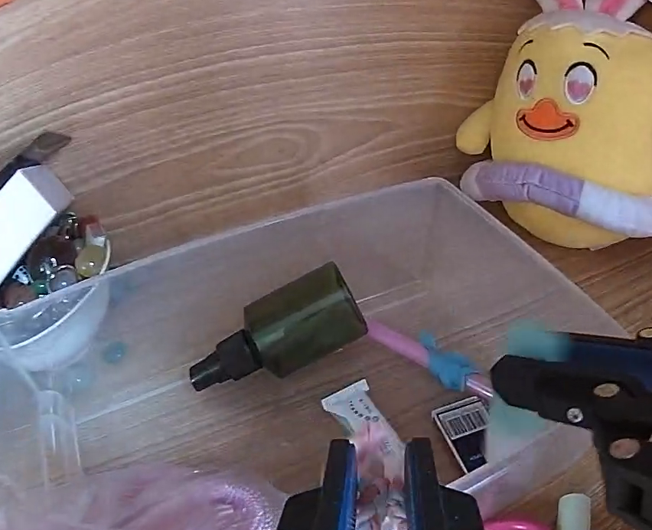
<question>Please tell me whether point (429, 509) or point (585, 422) is farther from the camera.</question>
<answer>point (585, 422)</answer>
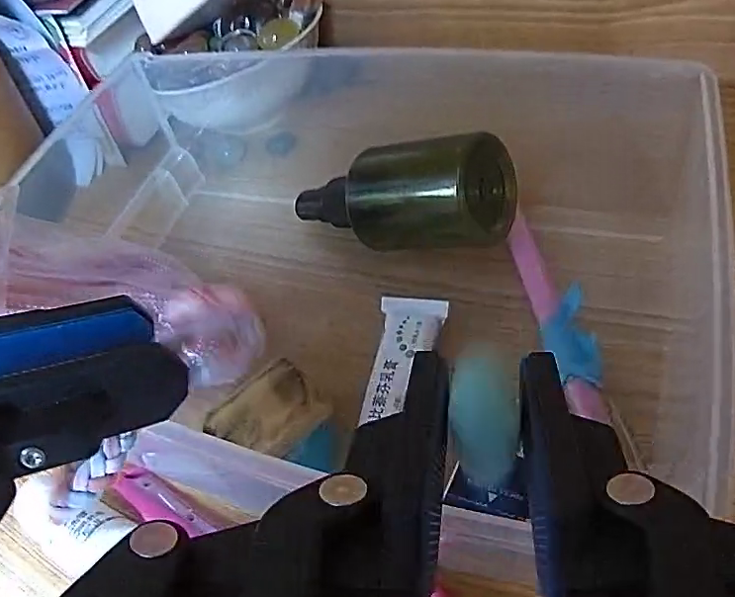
<question>Please tell me whether point (558, 161) or point (319, 249) is farther from the camera.</question>
<answer>point (319, 249)</answer>
